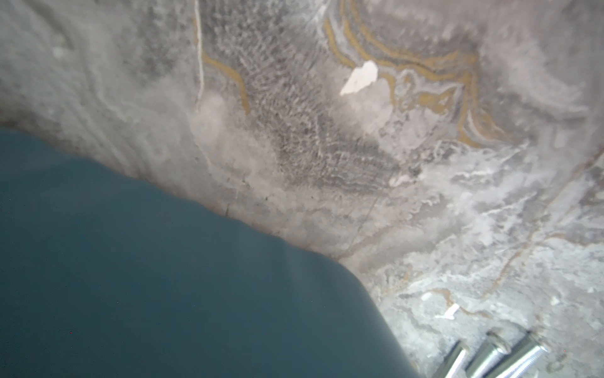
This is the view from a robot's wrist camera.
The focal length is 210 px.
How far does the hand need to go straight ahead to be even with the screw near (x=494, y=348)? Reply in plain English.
In the gripper's forward direction, the gap from the tips to the screw near (x=494, y=348) measures 0.3in.
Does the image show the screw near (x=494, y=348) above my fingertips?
No.
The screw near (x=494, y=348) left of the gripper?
no
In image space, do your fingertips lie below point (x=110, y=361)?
No.
